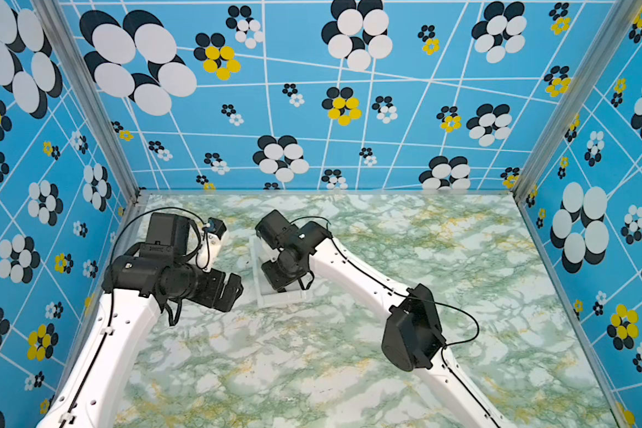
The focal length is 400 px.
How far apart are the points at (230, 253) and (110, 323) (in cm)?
61.5
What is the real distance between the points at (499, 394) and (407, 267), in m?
0.351
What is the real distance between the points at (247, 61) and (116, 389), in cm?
76.7
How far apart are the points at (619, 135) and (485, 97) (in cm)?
29.5
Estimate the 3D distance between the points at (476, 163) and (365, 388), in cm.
72.5
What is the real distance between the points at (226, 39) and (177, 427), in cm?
83.6
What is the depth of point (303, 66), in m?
0.969
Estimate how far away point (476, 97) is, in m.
1.016
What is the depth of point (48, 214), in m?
0.879
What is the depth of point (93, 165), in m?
1.063
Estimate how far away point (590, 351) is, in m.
0.955
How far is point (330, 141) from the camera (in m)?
1.133
